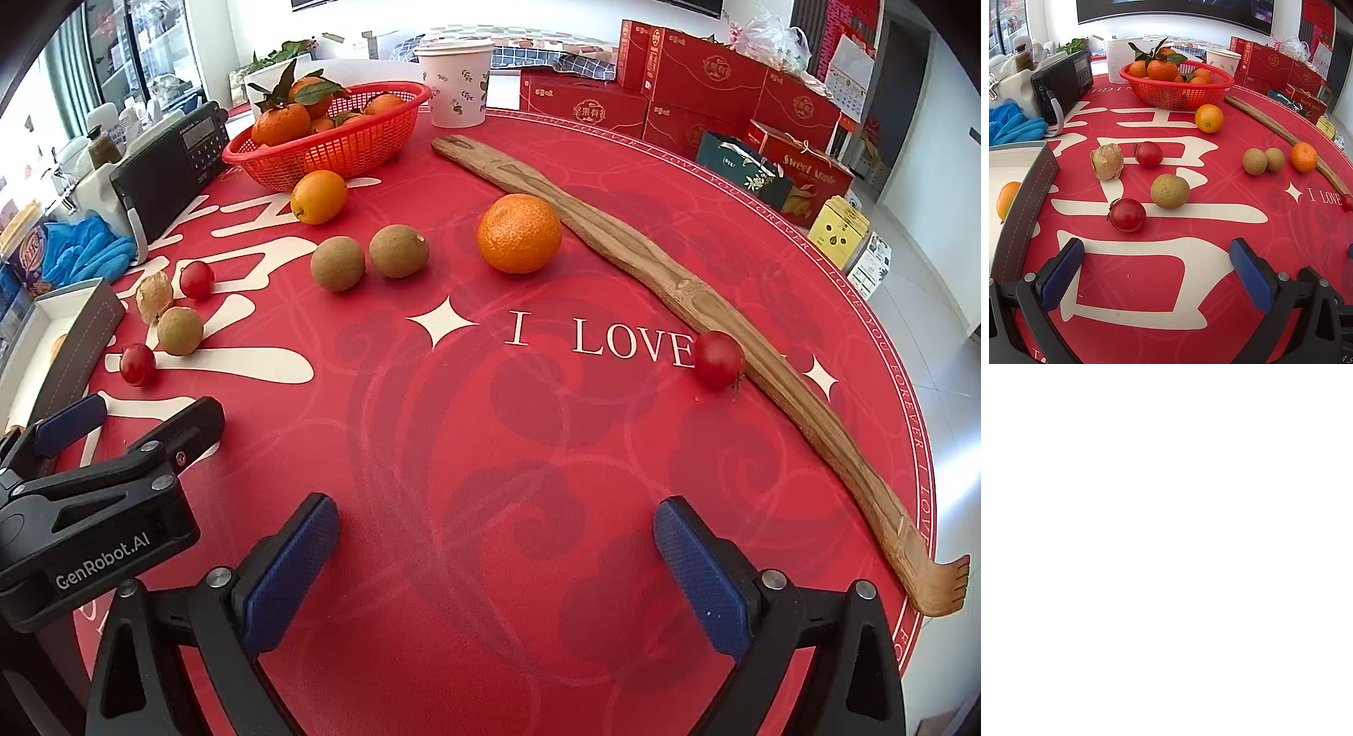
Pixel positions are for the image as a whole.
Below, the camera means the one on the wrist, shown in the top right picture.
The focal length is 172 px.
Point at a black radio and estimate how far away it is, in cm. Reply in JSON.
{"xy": [1062, 84], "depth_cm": 18.5}
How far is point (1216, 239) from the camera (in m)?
0.114
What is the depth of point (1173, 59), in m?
0.189
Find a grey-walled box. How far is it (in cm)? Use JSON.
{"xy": [1028, 201], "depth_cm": 10.8}
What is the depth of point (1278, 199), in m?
0.133
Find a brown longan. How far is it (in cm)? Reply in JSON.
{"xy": [1170, 191], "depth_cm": 11.2}
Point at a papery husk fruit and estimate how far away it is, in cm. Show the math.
Position in the image: (1106, 162)
Edges: (1104, 144), (1111, 179)
Size in the image = sqrt((1111 - 1104)**2 + (179 - 144)**2) = 36 px
Real size ~ 2.9 cm
Distance from the camera = focal length * real size / size in the image = 172 * 2.9 / 36 = 13.9 cm
